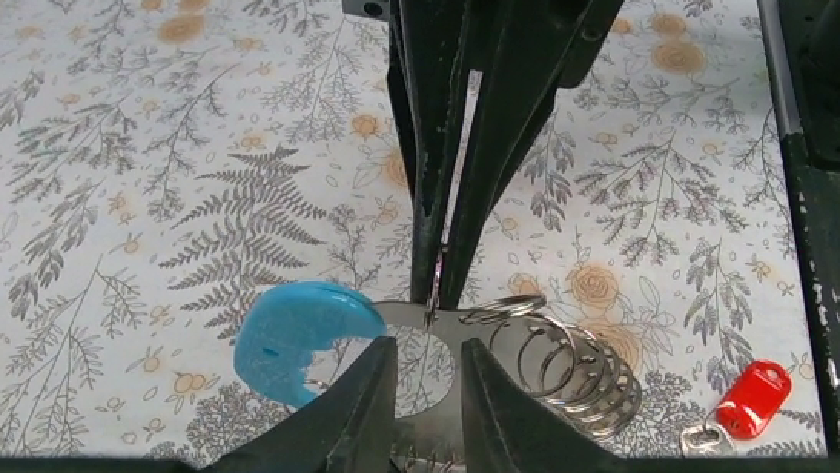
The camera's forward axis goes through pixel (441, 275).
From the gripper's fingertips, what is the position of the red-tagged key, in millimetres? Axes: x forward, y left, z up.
[139, -155, -44]
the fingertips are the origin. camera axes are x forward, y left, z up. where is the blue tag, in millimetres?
[18, 36, 6]
